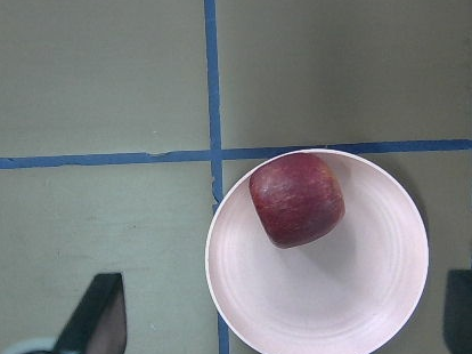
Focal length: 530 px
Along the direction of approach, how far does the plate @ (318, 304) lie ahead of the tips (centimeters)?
Estimated 31.5 centimeters.
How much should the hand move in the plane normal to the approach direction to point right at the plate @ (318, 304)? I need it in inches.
It's 2.0 inches right and 6.6 inches down in the gripper's frame.
